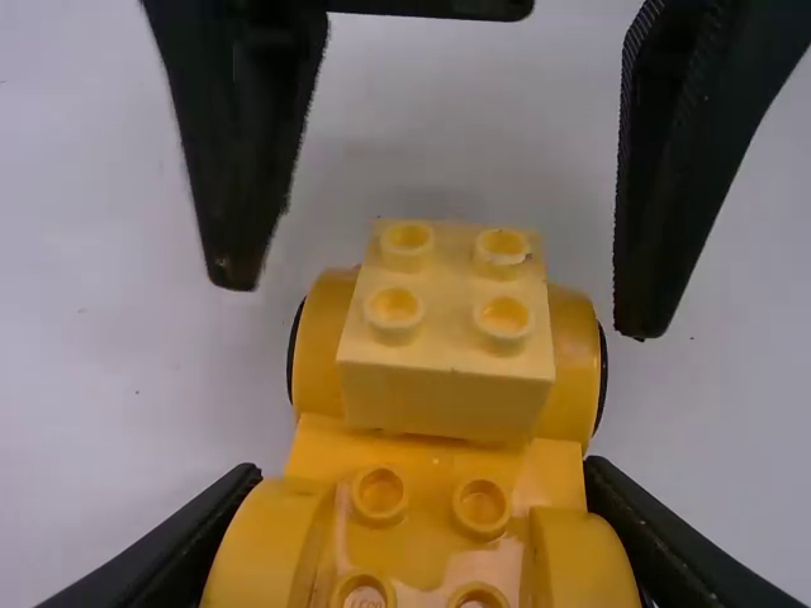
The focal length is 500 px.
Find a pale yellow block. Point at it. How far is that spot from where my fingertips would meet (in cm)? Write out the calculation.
Where the fingertips would meet: at (418, 488), depth ≈ 9.5 cm
Pale yellow block: at (444, 333), depth ≈ 7.5 cm
Ahead = object depth - fingertip depth = 7.5 - 9.5 = -2.0 cm
Right of the fingertips ≈ 0.4 cm
Down from the fingertips ≈ -3.1 cm
Straight-line distance = sqrt(ahead^2 + right^2 + down^2) = sqrt((-2.0)^2 + 0.4^2 + (-3.1)^2) = 3.7 cm
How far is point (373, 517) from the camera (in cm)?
7.5
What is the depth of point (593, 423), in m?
0.087
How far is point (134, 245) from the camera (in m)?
0.146
